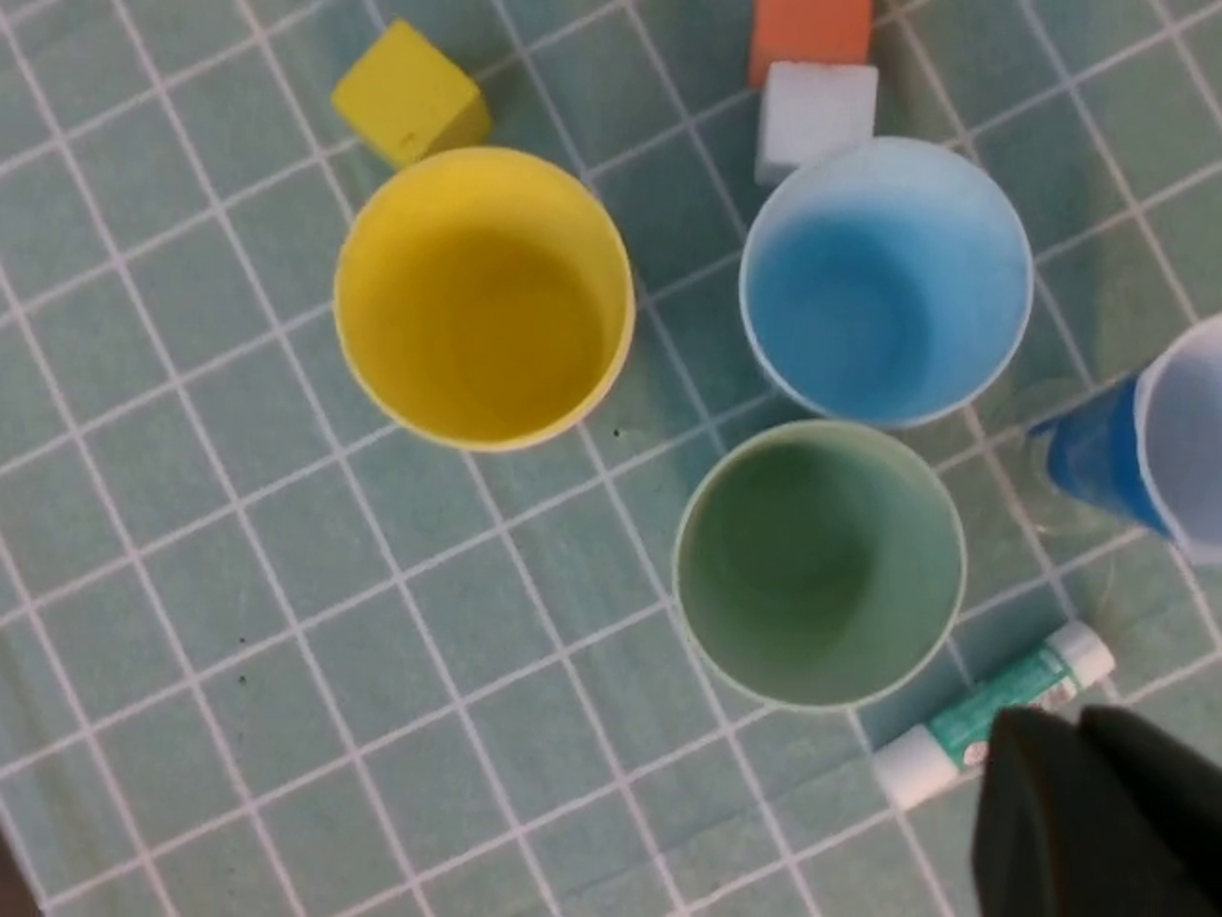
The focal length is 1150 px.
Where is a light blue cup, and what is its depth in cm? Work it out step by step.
Position in the image: (888, 277)
Edge pixels: (829, 155), (943, 416)
Apparent size = √((943 - 829)² + (416 - 155)²) = 285 px
Real size ≈ 8.7 cm
Depth = focal length × real size / apparent size = 1150 × 8.7 / 285 = 35.1 cm
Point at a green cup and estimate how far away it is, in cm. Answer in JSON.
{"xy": [820, 558], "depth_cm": 37.5}
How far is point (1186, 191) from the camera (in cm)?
38.2
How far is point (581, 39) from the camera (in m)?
0.390
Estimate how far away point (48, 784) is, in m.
0.392
